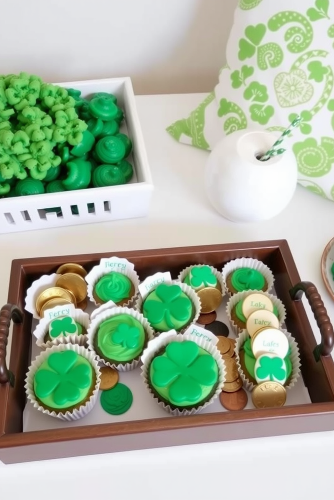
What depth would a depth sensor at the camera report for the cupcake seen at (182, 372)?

Looking through the camera, the cupcake seen at (182, 372) is about 0.608 m away.

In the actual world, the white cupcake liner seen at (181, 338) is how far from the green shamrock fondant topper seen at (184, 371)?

The distance separating the white cupcake liner seen at (181, 338) and the green shamrock fondant topper seen at (184, 371) is roughly 0.035 m.

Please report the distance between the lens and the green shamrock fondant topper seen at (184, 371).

Relative to the camera, the green shamrock fondant topper seen at (184, 371) sits at a depth of 0.608 m.

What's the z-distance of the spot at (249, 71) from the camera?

The spot at (249, 71) is at a depth of 0.722 m.

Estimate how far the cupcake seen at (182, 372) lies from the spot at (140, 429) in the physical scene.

As the crow flies, the spot at (140, 429) to the cupcake seen at (182, 372) is 0.067 m.

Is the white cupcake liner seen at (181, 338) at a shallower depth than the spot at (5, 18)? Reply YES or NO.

YES

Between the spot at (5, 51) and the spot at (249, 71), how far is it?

As the crow flies, the spot at (249, 71) to the spot at (5, 51) is 0.282 m.

